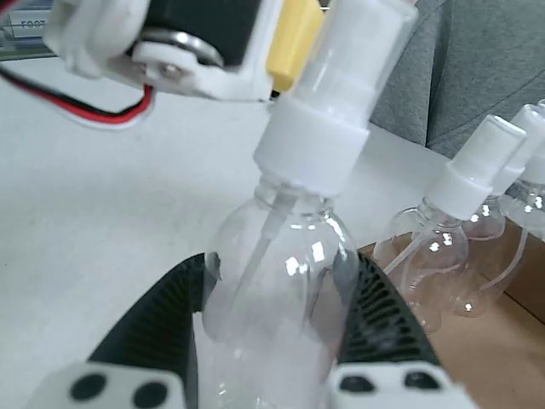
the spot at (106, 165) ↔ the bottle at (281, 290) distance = 29 centimetres.
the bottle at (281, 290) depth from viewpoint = 11 centimetres.
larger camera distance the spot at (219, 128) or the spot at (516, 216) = The spot at (219, 128).
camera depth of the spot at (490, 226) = 21 centimetres.
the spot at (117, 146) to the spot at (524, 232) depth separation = 14 centimetres.
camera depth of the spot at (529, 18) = 36 centimetres.
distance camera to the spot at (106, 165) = 35 centimetres.
